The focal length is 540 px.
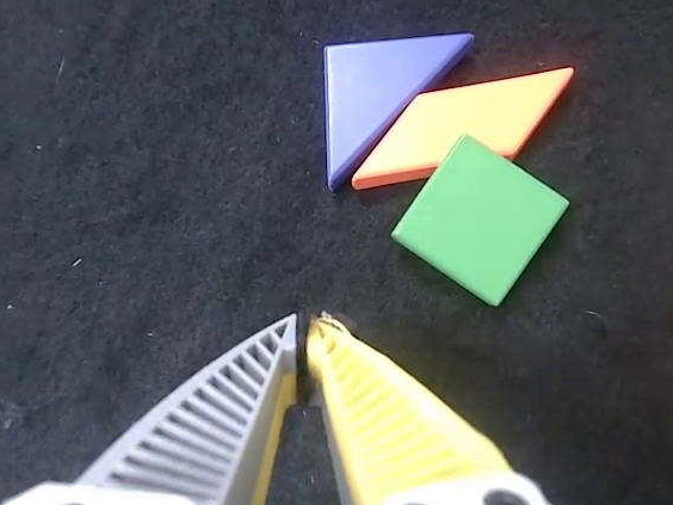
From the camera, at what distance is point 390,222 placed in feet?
0.53

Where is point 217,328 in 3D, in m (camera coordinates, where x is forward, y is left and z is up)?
(0.160, 0.035, -0.022)

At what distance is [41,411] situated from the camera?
0.521ft

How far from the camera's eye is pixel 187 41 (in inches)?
7.23

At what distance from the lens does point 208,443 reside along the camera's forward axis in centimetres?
9.3

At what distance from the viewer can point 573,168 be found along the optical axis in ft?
0.53

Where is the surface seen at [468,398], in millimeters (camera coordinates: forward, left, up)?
(150, -36, -40)

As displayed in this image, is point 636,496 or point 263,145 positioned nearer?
point 636,496

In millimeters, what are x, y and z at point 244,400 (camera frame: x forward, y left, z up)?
(105, 18, -28)

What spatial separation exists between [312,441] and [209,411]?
0.06 m

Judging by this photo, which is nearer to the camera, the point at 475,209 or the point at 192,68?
the point at 475,209

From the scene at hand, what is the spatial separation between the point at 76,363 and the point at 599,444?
0.485 ft

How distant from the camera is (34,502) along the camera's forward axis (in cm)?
7.5

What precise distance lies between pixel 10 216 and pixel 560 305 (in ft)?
0.56

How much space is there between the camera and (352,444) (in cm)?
9.7

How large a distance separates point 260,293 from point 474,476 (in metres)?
0.09

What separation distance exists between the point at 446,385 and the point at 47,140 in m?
0.15

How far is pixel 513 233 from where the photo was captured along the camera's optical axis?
14.8 centimetres

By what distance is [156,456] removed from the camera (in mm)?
89

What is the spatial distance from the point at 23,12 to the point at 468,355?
19.3cm
